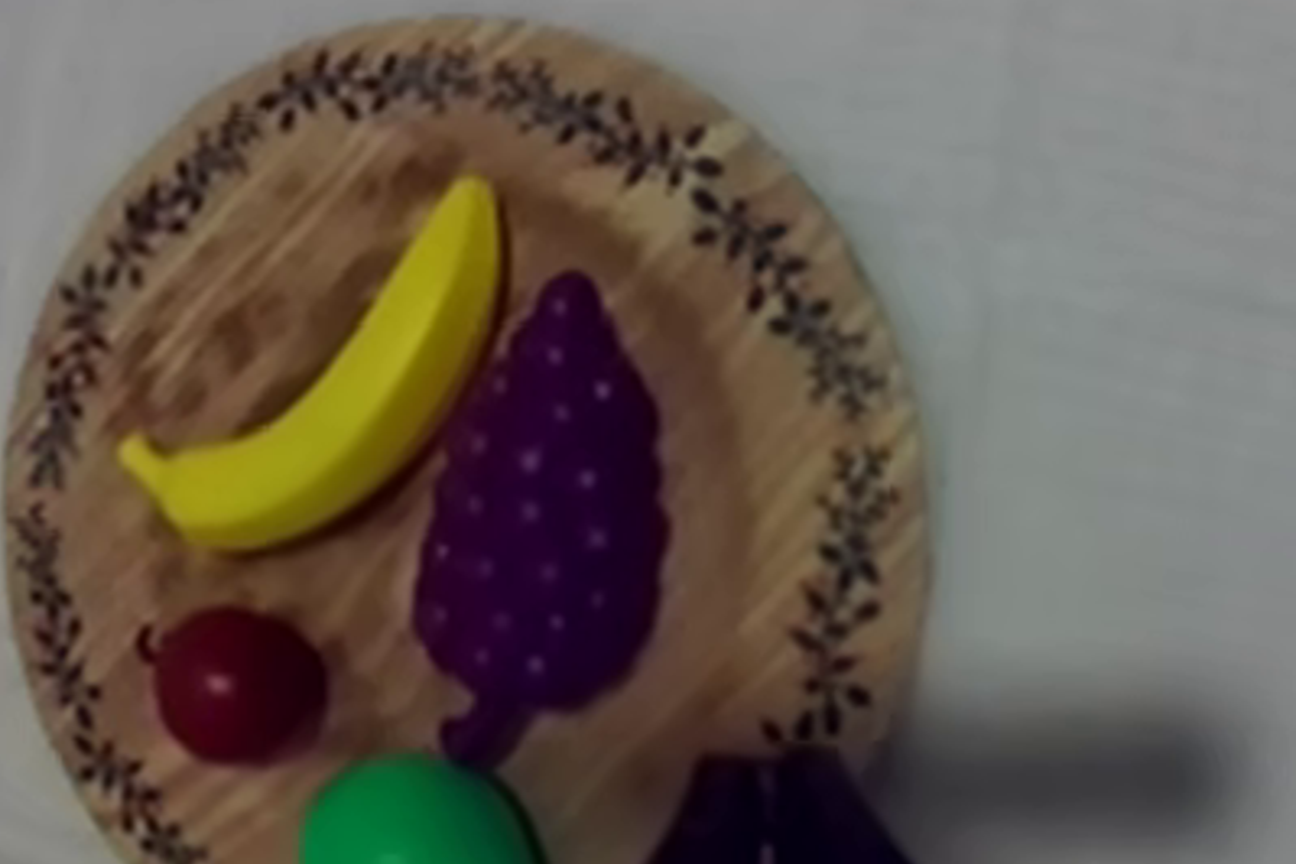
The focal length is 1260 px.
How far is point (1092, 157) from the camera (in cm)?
35.0
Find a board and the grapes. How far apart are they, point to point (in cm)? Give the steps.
Board: at (764, 430), depth ≈ 36.2 cm
Grapes: at (534, 531), depth ≈ 32.9 cm
Offset across the image ≈ 6.8 cm
Depth offset = 36.2 − 32.9 = 3.3 cm
Distance = √(offset across the image² + depth offset²) = √(6.8² + 3.3²) = 7.6 cm
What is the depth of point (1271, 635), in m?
0.346
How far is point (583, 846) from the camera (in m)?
0.378
